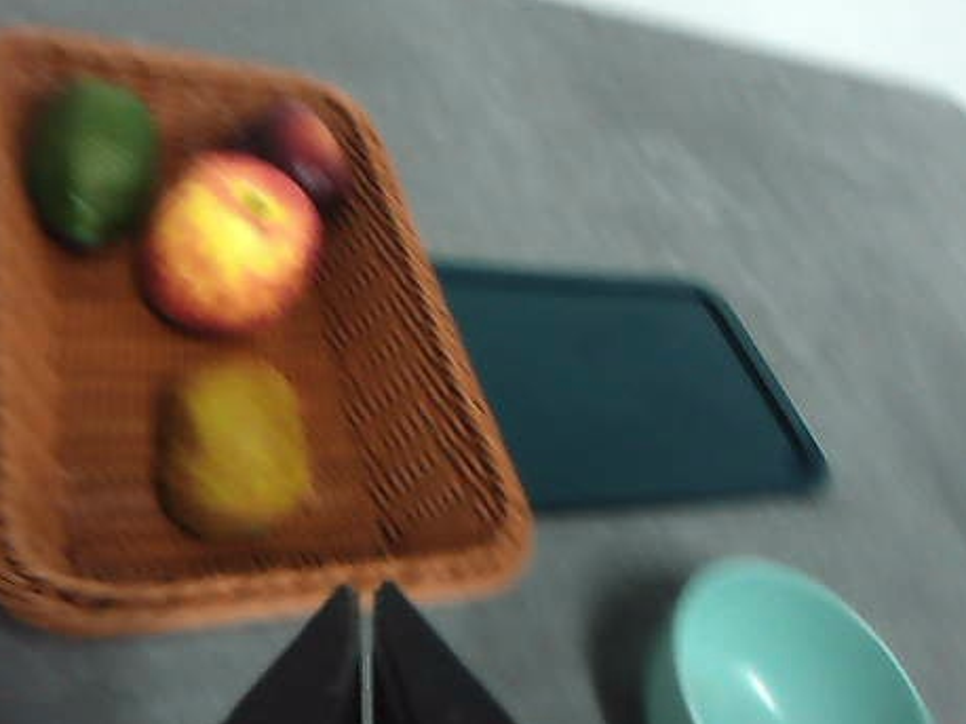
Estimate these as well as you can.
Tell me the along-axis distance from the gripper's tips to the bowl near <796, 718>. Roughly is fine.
9 inches
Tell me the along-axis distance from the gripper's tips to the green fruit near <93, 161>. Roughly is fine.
12 inches
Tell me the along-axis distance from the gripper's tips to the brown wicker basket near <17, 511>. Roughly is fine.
6 inches
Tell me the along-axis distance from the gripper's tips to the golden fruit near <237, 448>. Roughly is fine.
8 inches
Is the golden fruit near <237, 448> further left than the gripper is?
Yes
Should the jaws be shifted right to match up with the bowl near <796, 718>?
Yes
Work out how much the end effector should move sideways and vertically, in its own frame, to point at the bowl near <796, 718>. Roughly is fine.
Right by 7 inches / down by 8 inches
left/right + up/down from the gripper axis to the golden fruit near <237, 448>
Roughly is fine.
Left by 2 inches / down by 3 inches
